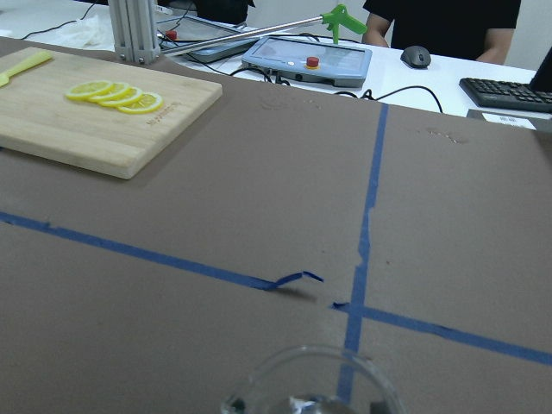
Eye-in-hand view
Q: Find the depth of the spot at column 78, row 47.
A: 0.978 metres
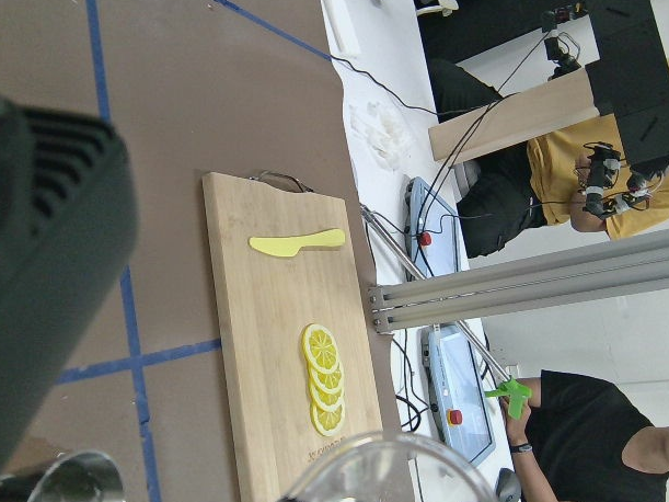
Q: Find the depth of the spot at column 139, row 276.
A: 0.439 metres
